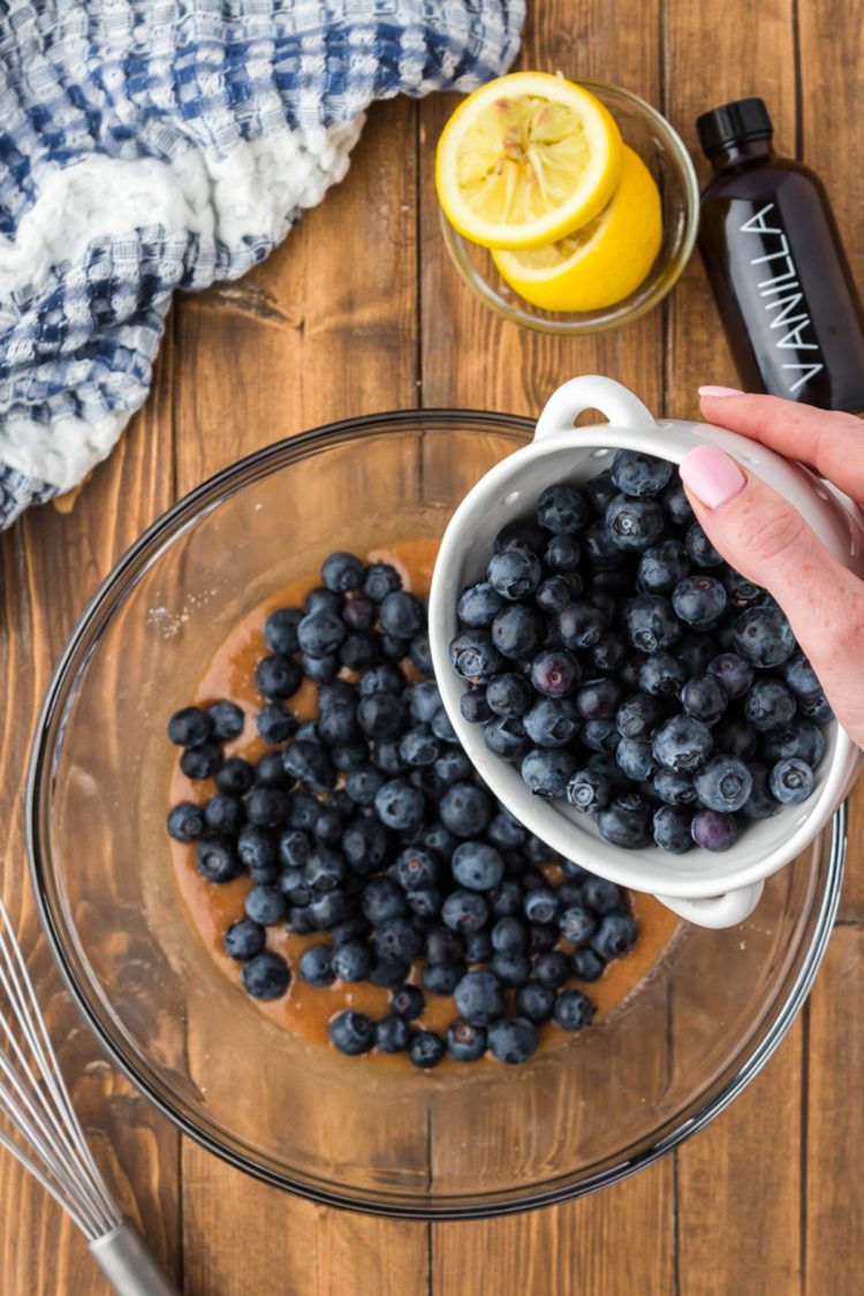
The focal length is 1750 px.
Between the small glass bowl at (674, 227) and the pile of blueberry at (386, 841), how far is it? Report lengths in mm. Reply in plain English.
218mm or so.
Quick one: depth of the clear glass bowl rim at (115, 1044)? Report lengths in mm. Reply in plain English.
557mm or so.
Is the small glass bowl at (674, 227) further back in the scene than the point at (827, 789)? Reply YES or NO.
YES
